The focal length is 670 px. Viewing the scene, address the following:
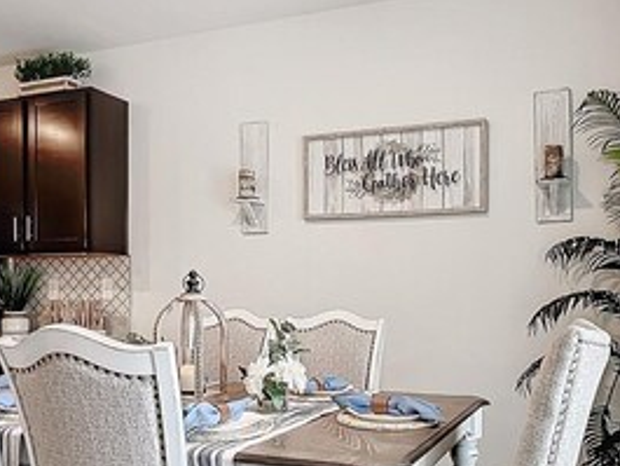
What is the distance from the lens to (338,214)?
3.61 metres

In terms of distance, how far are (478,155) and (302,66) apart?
112 cm

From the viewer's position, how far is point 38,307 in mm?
4550

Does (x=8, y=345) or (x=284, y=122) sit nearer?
(x=8, y=345)

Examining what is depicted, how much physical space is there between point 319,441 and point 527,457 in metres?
0.52

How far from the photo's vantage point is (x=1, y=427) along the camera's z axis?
1760mm

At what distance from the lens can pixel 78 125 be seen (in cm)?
401

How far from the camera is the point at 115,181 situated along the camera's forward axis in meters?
4.16

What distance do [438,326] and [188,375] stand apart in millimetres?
1528

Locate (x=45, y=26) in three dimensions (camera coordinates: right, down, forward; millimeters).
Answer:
(-1502, -1158, 4038)

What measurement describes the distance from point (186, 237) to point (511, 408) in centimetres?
209

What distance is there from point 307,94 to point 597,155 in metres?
1.55

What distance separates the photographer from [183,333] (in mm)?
2265

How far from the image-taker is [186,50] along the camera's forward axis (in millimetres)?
4148

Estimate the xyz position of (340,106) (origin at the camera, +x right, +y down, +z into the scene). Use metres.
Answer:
(0.17, -0.67, 3.69)

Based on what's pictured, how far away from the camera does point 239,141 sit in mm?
3924

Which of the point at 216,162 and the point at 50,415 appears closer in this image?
the point at 50,415

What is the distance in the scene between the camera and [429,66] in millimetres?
3497

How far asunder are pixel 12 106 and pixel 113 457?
340cm

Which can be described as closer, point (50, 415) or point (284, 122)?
point (50, 415)

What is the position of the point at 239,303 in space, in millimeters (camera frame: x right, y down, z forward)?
(-396, 413, 3844)
